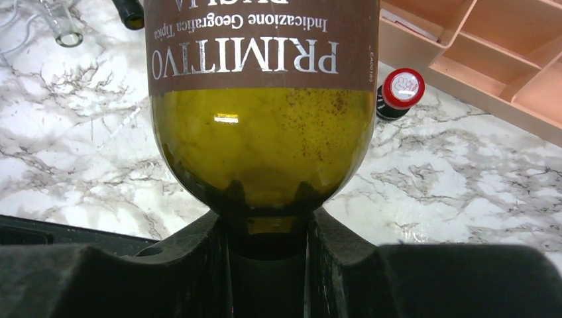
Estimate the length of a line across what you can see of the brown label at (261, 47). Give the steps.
Real span ≈ 7.7 cm
Edges: (146, 47), (377, 47)
Span in pixels = 377 - 146 = 231 px
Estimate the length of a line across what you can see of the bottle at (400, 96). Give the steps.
Real span ≈ 3.3 cm
Edges: (384, 81), (411, 107)
Span in pixels = sqrt((411 - 384)^2 + (107 - 81)^2) = 37 px
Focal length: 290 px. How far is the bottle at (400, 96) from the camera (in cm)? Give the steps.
Distance from the camera = focal length * real span / span in pixels = 290 * 3.3 / 37 = 25.9 cm
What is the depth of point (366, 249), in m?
0.075
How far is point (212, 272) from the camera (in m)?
0.088
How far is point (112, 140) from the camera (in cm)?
38.9
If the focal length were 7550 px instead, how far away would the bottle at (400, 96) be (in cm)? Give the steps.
Distance from the camera = focal length * real span / span in pixels = 7550 * 3.3 / 37 = 673.4 cm
